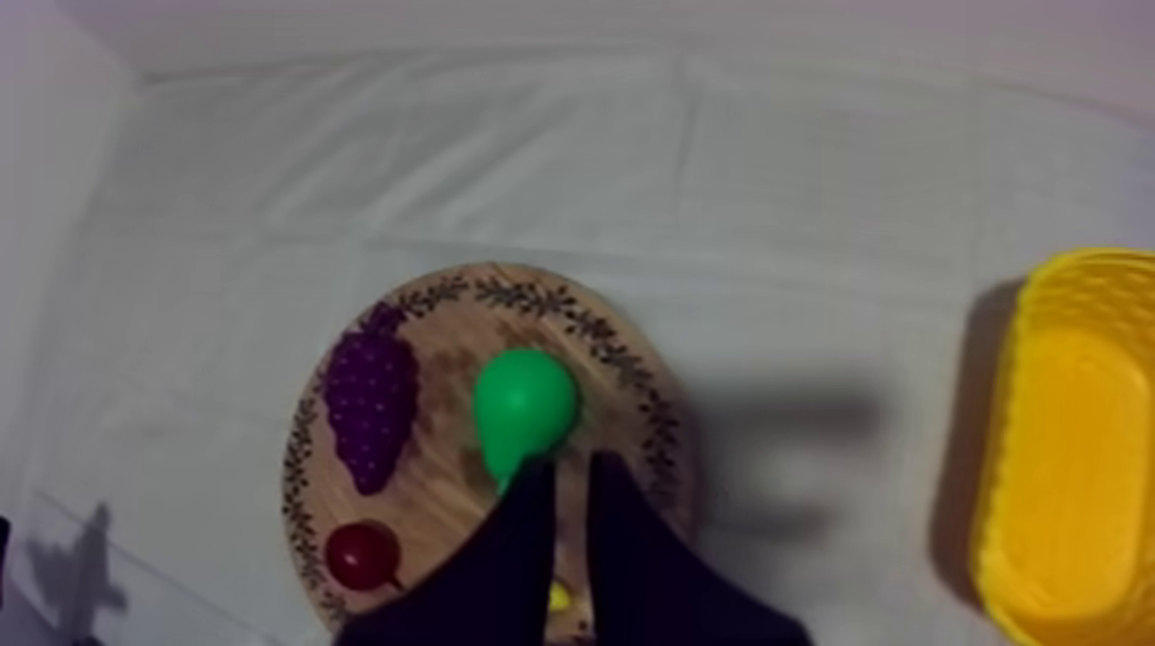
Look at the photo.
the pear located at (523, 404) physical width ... 7 centimeters
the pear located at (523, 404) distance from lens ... 39 centimeters
